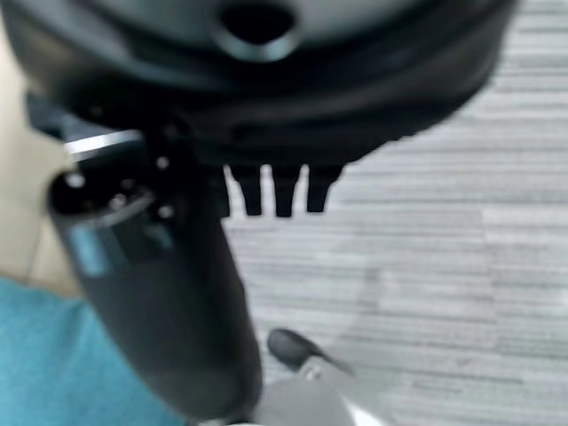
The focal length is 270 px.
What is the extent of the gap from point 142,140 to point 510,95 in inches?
33.65

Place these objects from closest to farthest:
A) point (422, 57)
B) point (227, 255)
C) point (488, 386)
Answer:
1. point (422, 57)
2. point (227, 255)
3. point (488, 386)

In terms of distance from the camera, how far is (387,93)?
52mm

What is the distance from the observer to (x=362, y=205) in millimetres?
621

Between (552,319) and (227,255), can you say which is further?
(552,319)

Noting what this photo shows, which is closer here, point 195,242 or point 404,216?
point 195,242

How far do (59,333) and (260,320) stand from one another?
13.83 inches

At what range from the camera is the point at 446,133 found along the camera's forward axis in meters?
0.633

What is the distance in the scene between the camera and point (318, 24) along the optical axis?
0.141 feet

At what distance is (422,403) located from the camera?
50.0 centimetres

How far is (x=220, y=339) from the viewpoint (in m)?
0.074

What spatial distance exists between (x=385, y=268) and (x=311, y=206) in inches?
19.24

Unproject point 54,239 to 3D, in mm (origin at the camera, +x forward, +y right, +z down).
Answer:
(445, -380, 28)

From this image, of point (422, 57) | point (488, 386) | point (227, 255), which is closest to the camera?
point (422, 57)

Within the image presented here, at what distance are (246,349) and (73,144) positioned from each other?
7.0 centimetres

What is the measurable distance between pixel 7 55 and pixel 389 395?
877 millimetres

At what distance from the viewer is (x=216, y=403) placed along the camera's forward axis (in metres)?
0.082

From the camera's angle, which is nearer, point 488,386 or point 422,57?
point 422,57

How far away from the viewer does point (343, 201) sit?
632 mm

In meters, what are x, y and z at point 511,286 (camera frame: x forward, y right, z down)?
(0.526, 0.449, 0.126)

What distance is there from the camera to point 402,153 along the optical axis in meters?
0.641

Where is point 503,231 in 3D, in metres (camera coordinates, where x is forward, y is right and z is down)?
(0.554, 0.455, 0.019)

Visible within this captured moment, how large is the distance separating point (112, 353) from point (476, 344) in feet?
2.052
